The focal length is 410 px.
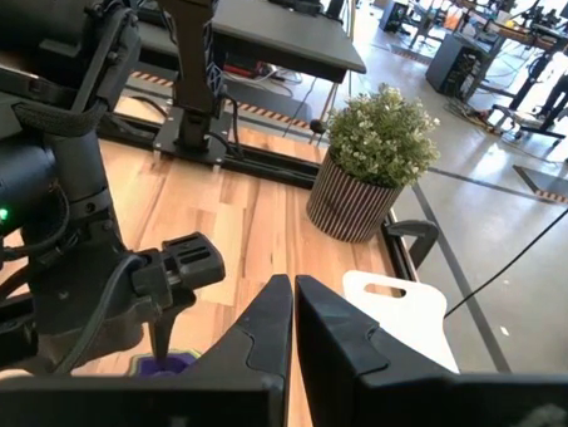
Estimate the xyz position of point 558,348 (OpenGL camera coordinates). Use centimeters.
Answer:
(130.0, -64.1, -200.1)

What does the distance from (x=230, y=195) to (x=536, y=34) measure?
14.172 ft

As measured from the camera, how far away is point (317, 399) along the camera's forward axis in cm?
8.2

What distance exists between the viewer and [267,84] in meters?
3.421

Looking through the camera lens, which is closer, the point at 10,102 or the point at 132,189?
the point at 10,102

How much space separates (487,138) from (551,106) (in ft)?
2.857

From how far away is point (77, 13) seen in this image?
0.189 meters

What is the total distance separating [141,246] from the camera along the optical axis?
1.755 feet

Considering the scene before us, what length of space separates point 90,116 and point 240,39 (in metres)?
0.835

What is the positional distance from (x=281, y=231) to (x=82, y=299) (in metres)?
0.459

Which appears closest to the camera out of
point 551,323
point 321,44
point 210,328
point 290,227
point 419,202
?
point 210,328

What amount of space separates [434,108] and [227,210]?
426.3cm

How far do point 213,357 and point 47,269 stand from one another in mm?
196

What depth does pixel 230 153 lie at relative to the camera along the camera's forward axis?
0.756 meters

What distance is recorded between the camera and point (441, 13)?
5.117m

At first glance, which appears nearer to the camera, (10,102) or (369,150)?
(10,102)

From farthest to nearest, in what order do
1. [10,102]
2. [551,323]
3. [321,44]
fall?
[551,323] > [321,44] > [10,102]

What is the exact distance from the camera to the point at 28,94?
0.607 feet

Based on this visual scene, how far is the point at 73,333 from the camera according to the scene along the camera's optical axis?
19.5 cm

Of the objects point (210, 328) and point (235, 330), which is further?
point (210, 328)

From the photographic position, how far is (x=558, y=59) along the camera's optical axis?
14.306ft

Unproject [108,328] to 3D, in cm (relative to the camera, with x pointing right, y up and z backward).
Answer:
(-8.9, -5.8, -20.1)

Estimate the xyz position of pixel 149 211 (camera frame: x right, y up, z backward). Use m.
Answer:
(-0.200, 0.003, -0.594)
